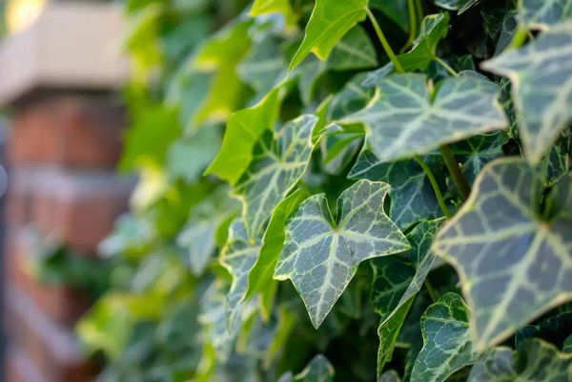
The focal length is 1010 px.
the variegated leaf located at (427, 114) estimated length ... 5.7 centimeters
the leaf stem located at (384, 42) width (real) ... 0.2 centimeters
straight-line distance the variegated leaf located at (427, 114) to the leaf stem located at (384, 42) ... 7.1 centimeters
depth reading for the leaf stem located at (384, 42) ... 42.5 centimeters
